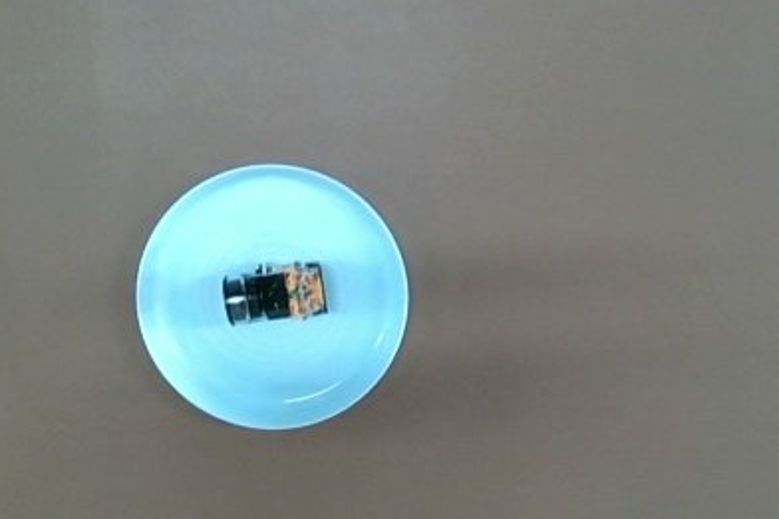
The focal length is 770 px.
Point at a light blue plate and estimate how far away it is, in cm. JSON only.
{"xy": [267, 374], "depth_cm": 54.6}
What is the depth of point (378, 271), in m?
0.53
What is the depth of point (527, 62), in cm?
52.2
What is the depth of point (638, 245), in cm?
54.8
